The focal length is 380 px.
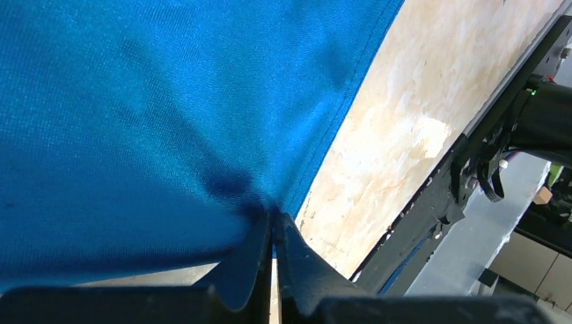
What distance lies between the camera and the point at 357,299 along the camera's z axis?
0.109 feet

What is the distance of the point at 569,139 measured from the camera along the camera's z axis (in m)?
0.307

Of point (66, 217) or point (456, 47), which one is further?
point (456, 47)

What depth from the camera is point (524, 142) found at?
335mm

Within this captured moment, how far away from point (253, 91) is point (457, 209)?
0.290 metres

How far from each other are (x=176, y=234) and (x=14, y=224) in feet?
0.149

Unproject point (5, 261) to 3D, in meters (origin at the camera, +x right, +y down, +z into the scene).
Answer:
(-0.065, 0.023, 0.085)

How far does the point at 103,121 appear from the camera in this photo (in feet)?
0.292

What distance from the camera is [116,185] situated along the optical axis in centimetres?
9.7

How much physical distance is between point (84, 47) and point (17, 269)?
0.055 m

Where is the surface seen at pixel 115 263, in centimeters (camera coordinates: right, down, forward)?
(-5.0, 3.0, 10.8)

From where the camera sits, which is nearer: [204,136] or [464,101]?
[204,136]

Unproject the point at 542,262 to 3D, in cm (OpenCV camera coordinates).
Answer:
(270.8, 106.7, 402.8)

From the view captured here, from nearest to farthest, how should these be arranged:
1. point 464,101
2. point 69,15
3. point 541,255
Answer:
point 69,15, point 464,101, point 541,255

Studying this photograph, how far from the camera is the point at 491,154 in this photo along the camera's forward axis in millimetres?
333

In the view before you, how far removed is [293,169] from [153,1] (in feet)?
0.270

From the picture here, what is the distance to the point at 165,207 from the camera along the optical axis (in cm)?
11.1

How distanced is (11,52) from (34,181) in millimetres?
29

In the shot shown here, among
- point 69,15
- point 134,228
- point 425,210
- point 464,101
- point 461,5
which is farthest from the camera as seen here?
point 425,210

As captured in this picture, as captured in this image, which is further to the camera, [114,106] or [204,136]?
[204,136]

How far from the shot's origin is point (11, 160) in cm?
7.8

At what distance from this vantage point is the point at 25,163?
0.080 metres

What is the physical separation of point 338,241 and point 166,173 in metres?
0.133
